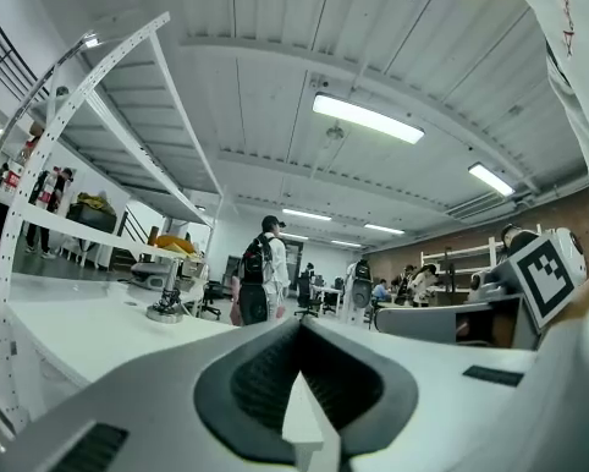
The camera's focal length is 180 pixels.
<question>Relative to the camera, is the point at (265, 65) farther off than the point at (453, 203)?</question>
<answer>no</answer>
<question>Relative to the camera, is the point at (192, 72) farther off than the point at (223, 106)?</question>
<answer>no</answer>
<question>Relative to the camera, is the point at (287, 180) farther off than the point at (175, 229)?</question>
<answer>yes</answer>
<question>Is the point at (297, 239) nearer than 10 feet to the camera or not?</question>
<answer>no</answer>
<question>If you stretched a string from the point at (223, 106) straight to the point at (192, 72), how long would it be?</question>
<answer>1.9 feet</answer>
